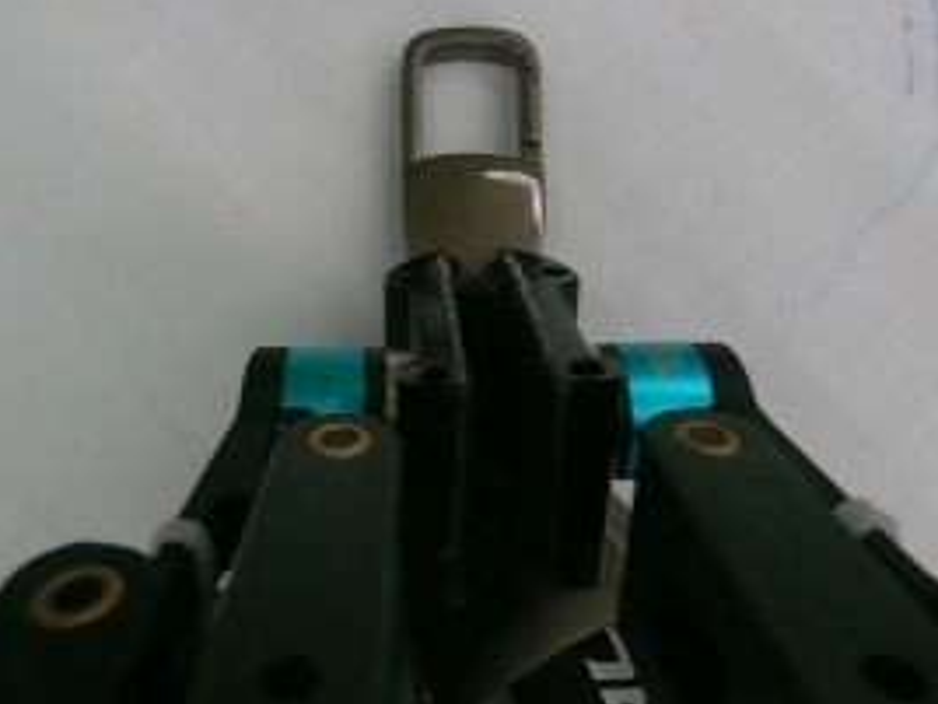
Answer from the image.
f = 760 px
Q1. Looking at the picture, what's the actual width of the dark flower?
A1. I'd need a view that shows the dark flower, and this one doesn't.

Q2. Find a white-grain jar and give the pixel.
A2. I can't tell, because I don't see any white-grain jar.

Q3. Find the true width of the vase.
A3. I'd need a view that shows the vase, and this one doesn't.

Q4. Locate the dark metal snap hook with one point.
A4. (x=477, y=134)

